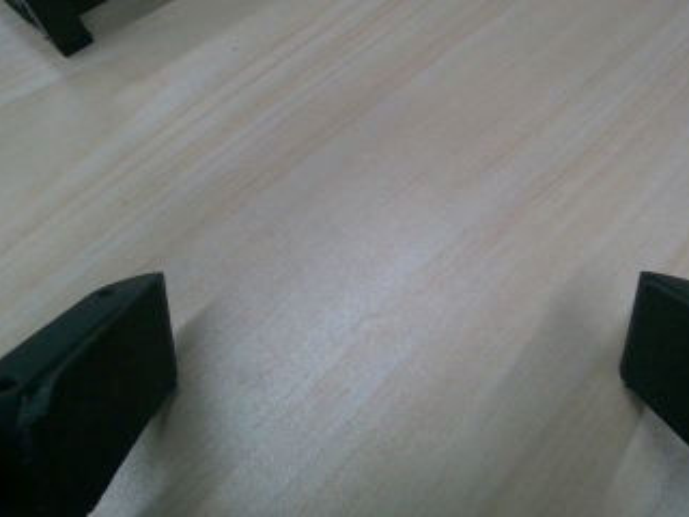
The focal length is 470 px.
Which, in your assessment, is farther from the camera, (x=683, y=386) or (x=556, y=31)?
(x=556, y=31)

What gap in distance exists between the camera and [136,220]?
14.0 centimetres

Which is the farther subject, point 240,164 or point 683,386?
point 240,164

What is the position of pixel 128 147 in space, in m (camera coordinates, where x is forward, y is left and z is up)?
(0.154, 0.071, 0.036)

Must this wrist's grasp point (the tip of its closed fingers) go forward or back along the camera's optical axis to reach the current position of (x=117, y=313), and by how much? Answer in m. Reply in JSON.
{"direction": "back", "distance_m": 0.040}

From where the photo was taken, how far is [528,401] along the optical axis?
0.369 ft

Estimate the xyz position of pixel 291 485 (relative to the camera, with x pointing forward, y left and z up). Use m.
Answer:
(0.106, 0.012, -0.051)

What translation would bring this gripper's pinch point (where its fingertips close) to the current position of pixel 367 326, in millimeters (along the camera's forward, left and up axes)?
(10, 5, -10)

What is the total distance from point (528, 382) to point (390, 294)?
4.1 cm

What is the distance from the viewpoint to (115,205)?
0.469 feet

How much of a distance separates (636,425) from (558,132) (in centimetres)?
9.5

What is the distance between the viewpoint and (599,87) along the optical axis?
0.164 meters

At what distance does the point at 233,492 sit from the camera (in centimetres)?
10.5

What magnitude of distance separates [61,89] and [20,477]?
15.3 centimetres

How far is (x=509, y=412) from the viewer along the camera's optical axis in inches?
4.39

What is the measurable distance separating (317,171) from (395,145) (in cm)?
2.7

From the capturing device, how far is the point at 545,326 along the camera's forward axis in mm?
122

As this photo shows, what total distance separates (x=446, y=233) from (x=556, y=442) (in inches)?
2.41

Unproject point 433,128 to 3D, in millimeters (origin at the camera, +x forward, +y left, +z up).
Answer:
(156, -30, 44)

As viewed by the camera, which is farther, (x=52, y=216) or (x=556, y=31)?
(x=556, y=31)

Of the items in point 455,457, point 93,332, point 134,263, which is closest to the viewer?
point 93,332

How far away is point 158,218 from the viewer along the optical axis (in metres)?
0.140

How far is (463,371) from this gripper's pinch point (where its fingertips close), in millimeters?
28

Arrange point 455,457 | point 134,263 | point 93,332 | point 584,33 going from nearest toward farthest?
point 93,332 → point 455,457 → point 134,263 → point 584,33

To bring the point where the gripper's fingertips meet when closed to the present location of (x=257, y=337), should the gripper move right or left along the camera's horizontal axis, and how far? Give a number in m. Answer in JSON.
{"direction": "left", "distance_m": 0.034}

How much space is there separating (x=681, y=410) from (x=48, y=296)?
14.9cm

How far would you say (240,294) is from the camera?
0.128 m
